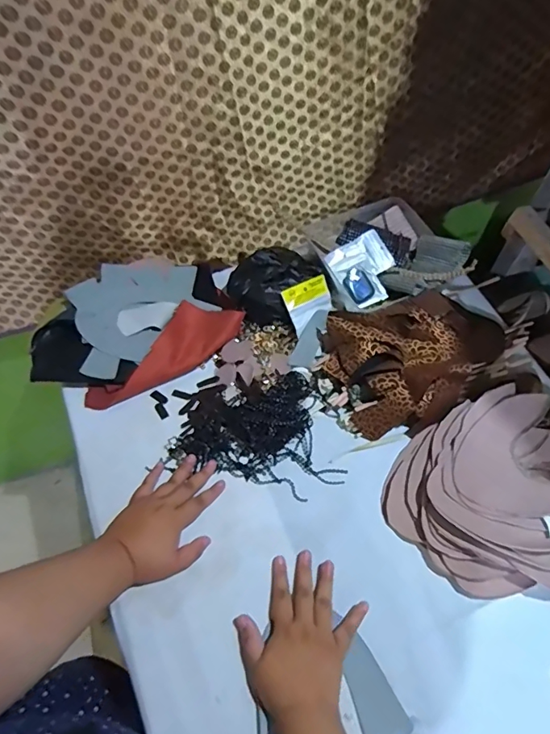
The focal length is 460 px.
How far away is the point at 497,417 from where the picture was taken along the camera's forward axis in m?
0.617

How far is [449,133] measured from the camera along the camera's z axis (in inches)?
31.83

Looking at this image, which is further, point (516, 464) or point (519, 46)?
point (519, 46)

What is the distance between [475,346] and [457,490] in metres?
0.228

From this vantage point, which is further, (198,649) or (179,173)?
(179,173)

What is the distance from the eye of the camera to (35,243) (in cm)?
72.8

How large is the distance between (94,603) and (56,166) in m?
0.556

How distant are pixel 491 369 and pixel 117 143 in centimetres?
62.7

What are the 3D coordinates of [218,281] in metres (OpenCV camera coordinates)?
(-0.098, -0.146, 0.792)

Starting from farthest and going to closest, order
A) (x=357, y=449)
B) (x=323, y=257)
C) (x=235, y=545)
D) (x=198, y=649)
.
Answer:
1. (x=323, y=257)
2. (x=357, y=449)
3. (x=235, y=545)
4. (x=198, y=649)

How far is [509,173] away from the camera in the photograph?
37.17 inches

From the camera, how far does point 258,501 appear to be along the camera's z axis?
2.036ft

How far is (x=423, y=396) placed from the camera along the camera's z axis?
628mm

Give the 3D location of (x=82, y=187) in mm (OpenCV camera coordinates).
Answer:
(-284, -265, 681)

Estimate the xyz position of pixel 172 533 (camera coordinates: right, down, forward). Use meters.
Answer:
(-0.128, 0.207, 0.572)

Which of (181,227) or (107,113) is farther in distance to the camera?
(181,227)

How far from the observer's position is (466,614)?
1.825ft

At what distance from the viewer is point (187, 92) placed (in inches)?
24.07

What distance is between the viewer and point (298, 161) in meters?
0.771

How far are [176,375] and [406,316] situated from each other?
1.165 feet

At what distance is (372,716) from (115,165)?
30.33 inches

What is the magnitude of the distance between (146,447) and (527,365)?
57.5 centimetres

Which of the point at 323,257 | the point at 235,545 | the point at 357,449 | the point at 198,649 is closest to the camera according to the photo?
the point at 198,649
